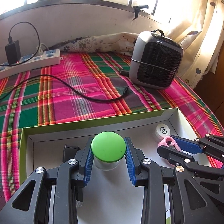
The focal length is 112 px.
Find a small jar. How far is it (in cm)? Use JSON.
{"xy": [108, 149], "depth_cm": 9.8}
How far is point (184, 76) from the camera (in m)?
0.691
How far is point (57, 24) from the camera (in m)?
0.271
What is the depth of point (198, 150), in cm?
11.0
